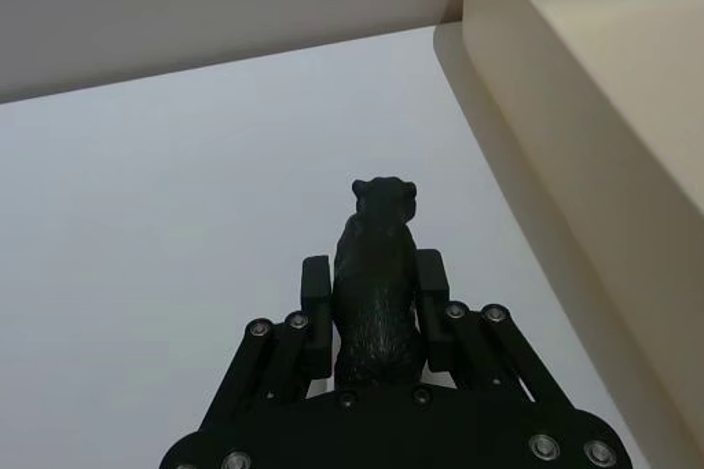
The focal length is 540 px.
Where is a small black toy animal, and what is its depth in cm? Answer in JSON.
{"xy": [374, 267], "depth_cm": 15.8}
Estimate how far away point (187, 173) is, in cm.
23.3
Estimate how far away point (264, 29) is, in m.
0.29
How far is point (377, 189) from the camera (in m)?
0.18
